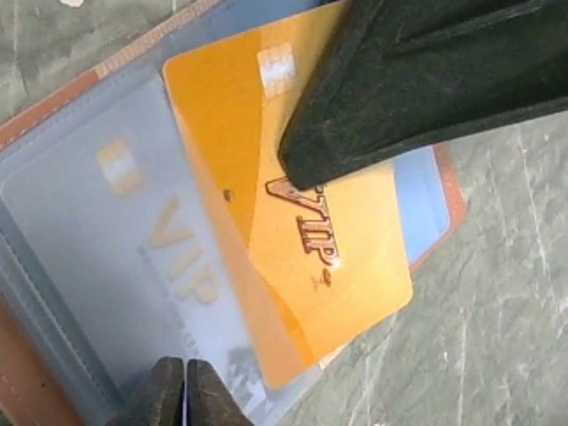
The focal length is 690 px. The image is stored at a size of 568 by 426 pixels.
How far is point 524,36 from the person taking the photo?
0.155 metres

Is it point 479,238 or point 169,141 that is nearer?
point 169,141

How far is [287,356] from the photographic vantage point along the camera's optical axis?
0.174 m

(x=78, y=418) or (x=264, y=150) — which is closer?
(x=78, y=418)

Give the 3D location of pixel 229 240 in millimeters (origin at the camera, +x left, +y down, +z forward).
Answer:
(13, 6, 161)

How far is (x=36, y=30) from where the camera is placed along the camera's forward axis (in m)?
0.142

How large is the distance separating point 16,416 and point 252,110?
0.083m

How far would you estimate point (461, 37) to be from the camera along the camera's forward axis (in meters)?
0.153

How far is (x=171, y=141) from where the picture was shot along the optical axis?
0.150 metres

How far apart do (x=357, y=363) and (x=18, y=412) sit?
0.373 feet

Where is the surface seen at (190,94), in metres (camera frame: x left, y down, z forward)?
(0.021, -0.026, 0.152)

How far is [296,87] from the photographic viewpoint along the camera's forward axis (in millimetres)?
160

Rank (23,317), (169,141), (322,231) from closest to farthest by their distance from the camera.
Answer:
(23,317) < (169,141) < (322,231)

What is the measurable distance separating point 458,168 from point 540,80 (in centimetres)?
9.4

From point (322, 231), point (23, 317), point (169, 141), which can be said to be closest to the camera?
point (23, 317)

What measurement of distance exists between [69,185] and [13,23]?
0.036m

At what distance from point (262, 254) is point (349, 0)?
0.060m

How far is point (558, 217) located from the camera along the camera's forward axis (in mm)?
303

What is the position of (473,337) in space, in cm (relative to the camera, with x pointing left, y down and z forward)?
(-6.9, 4.6, 26.0)

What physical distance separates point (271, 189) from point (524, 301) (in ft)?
0.529

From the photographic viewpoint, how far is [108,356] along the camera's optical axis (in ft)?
0.453

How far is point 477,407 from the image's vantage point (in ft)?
0.863

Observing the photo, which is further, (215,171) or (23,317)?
(215,171)
